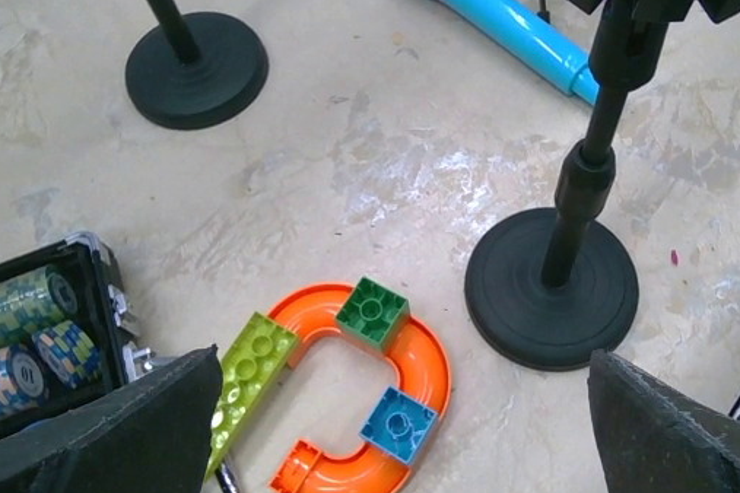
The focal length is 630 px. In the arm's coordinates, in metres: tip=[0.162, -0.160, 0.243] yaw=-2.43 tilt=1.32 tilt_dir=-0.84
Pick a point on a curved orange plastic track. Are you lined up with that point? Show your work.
Curved orange plastic track: pixel (330, 484)
Going straight down, the gripper lands at: (440, 490)
Gap right in the picture ~ -0.060 m
Gap up in the picture ~ 0.002 m
Picture right, in the arm's axes = (cos(yaw), sin(yaw)) = (cos(-2.43), sin(-2.43)) = (-0.757, -0.653)
Picture up, in the arm's axes = (-sin(yaw), cos(yaw)) = (0.653, -0.757)
Move = gap right * picture right + gap up * picture up = -0.060 * (-0.757, -0.653) + 0.002 * (0.653, -0.757) = (0.047, 0.038) m
Target = tip + move = (0.162, -0.160) + (0.047, 0.038) = (0.209, -0.122) m
Length of the move = sqrt(0.047**2 + 0.038**2) = 0.060 m
Lined up (within 0.02 m)? 0.060 >= 0.02, so no
